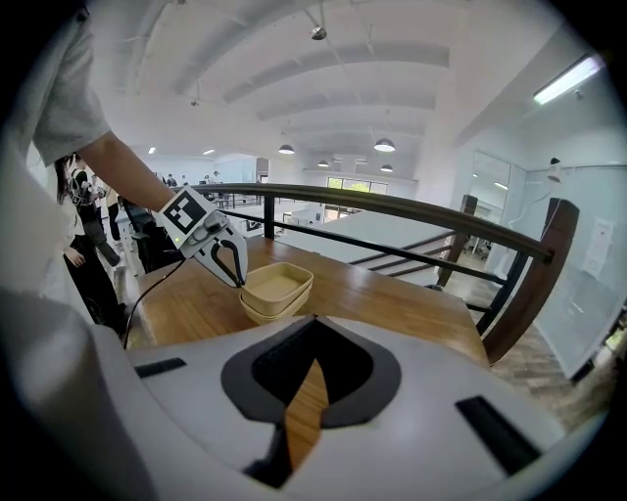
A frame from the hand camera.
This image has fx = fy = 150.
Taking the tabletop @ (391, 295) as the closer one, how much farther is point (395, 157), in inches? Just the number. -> 169.7
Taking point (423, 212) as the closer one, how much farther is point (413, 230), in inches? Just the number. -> 52.2
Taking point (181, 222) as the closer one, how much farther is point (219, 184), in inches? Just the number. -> 32.2
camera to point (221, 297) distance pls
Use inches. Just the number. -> 13.1
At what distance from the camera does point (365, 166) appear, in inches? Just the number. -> 203.9
